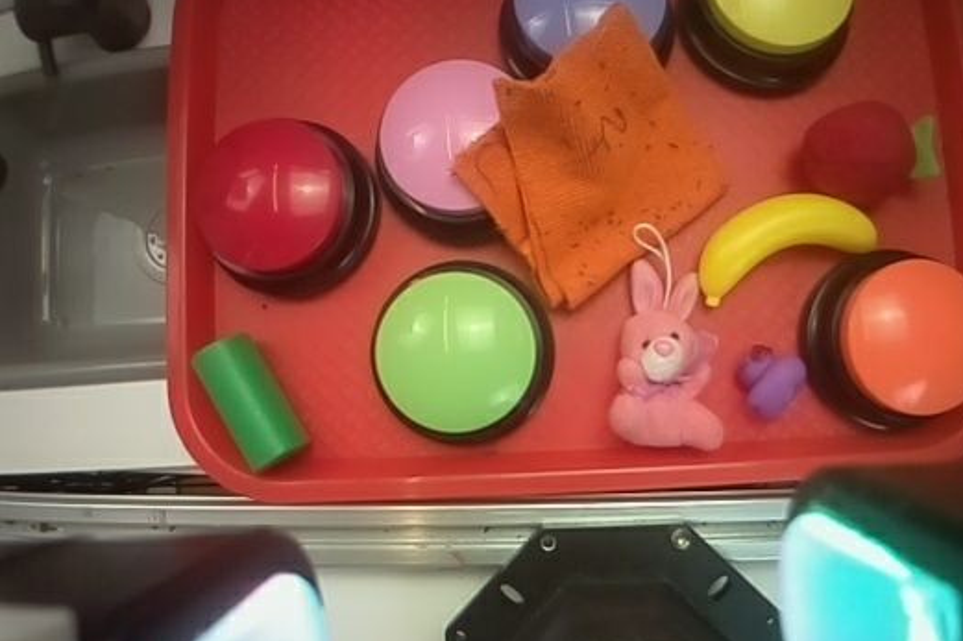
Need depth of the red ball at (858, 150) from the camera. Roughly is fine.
27 centimetres

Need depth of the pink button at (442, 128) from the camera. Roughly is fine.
27 centimetres

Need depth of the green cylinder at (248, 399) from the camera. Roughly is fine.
27 centimetres

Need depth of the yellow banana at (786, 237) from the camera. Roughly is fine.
28 centimetres

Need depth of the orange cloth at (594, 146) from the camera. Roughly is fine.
26 centimetres

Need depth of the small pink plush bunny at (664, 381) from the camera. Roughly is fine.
27 centimetres

